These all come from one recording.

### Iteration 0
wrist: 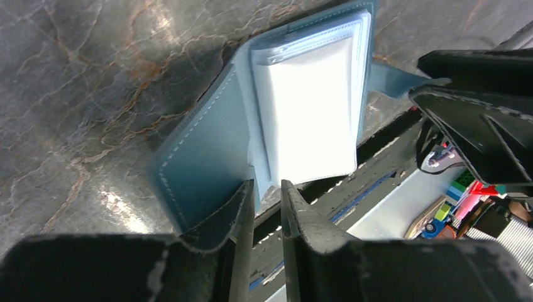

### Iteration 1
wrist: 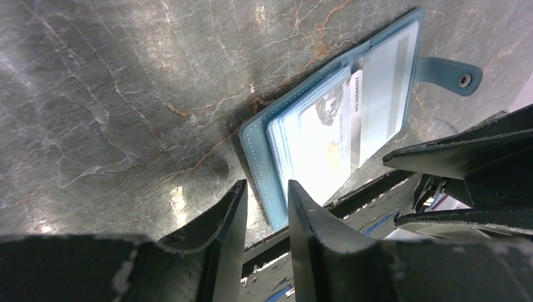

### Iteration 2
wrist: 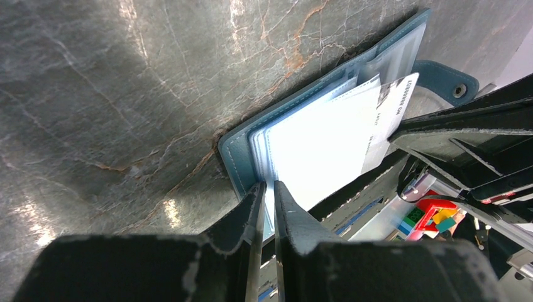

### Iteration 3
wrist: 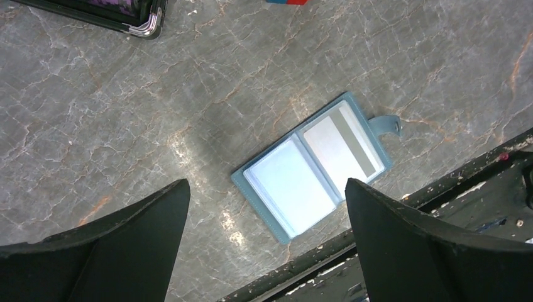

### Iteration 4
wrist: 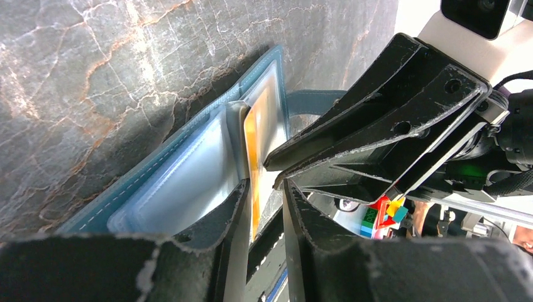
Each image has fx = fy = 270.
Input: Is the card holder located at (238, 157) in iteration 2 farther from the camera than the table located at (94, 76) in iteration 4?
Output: Yes.
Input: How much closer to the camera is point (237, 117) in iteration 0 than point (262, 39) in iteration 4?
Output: 3.3 cm.
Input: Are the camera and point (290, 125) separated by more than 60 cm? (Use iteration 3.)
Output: No.
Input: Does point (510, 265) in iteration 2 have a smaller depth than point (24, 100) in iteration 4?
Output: No.
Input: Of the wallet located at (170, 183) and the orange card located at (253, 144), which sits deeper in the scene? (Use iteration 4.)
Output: The orange card.
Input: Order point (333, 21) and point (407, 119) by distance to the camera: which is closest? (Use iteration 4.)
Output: Point (407, 119).
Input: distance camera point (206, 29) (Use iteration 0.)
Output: ~11.1 cm.
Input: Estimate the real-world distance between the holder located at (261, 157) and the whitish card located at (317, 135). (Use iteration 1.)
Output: ~3.8 cm.
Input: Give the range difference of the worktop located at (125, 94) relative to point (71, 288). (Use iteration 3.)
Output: ~20.2 cm.
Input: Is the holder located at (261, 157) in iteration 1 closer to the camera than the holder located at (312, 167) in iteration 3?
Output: Yes.
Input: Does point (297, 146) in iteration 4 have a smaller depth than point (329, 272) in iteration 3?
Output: Yes.
